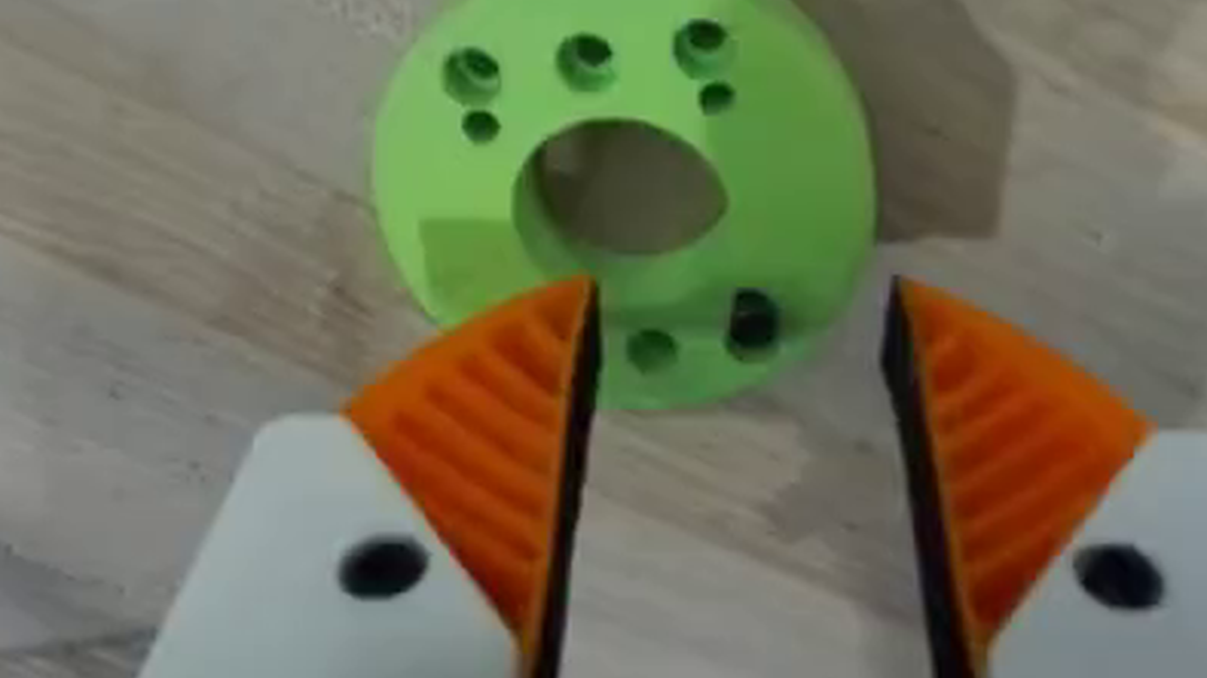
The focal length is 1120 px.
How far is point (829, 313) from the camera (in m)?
0.208
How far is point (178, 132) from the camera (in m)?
0.214
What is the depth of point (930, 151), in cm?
21.1
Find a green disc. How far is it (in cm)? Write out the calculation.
Position in the image: (618, 25)
Opposite edges: (410, 52), (858, 276)
Apparent span = sqrt((858 - 410)^2 + (276 - 52)^2) = 501 px
True span ≈ 8.7 cm
Distance = focal length * true span / apparent span = 1120 * 8.7 / 501 = 19.4 cm
